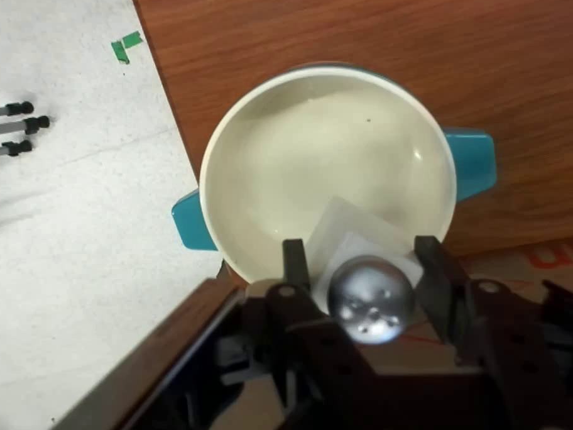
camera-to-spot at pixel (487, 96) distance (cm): 25
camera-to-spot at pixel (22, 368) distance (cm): 133
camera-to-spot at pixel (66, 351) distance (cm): 129
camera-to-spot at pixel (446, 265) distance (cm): 15
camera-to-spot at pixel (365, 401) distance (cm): 8
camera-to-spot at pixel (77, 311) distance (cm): 123
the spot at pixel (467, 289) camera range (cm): 13
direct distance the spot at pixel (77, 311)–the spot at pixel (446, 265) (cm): 126
